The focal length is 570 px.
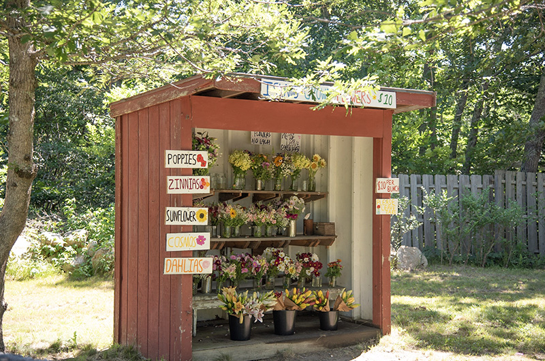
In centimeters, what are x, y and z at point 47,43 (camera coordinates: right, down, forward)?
(-164, -100, 418)

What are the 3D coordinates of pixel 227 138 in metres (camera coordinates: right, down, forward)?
(-0.52, -0.48, 6.62)

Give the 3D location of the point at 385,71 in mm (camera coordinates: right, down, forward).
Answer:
(2529, -2453, 12836)

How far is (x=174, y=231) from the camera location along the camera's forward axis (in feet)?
16.5

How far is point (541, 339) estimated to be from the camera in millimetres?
5820

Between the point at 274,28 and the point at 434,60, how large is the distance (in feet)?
30.0

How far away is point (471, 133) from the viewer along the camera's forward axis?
47.5 feet

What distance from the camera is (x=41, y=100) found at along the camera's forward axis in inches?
572

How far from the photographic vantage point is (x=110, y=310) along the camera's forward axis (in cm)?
756

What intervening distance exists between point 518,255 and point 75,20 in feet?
32.2

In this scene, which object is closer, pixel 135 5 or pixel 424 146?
pixel 135 5

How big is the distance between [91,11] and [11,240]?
240 centimetres

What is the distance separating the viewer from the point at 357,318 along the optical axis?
21.1 feet

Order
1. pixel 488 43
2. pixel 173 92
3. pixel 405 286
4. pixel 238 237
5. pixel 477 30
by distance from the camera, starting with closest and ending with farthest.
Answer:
1. pixel 477 30
2. pixel 173 92
3. pixel 238 237
4. pixel 405 286
5. pixel 488 43

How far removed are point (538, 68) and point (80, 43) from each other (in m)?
11.1

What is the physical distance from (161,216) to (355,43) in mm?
2456

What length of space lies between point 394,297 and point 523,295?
181 cm

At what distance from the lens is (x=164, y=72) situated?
6113 millimetres

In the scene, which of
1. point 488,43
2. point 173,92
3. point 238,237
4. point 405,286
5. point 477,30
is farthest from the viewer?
point 488,43

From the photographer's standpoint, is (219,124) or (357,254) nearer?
(219,124)

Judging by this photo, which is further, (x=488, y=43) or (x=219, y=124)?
(x=488, y=43)

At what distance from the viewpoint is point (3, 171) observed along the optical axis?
32.1 feet

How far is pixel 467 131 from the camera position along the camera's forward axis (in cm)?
1695
